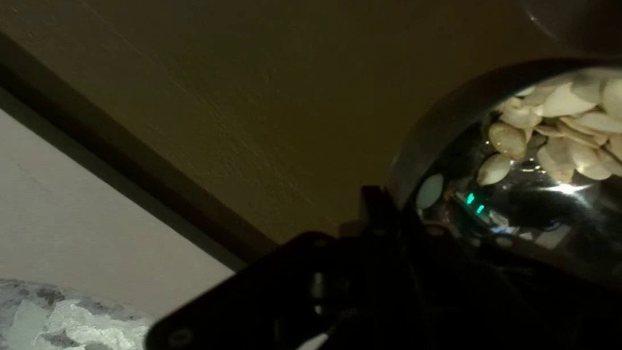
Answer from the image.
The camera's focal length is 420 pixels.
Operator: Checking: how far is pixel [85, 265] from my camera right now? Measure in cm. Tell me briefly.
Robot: Relative to the camera, pixel [85, 265] sits at a depth of 37.2 cm.
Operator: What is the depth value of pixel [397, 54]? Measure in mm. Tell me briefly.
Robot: From the lens, pixel [397, 54] is about 427 mm away.
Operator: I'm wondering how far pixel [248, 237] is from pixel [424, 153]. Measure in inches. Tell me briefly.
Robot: Straight-line distance, pixel [424, 153] to pixel [248, 237]: 13.1 in.
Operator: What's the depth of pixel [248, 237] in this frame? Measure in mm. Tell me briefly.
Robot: Along the camera's viewing axis, pixel [248, 237] is 447 mm out.
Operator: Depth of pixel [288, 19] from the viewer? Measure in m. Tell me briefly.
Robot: Pixel [288, 19] appears at a camera distance of 0.392 m.
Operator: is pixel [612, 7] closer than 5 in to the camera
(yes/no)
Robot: no
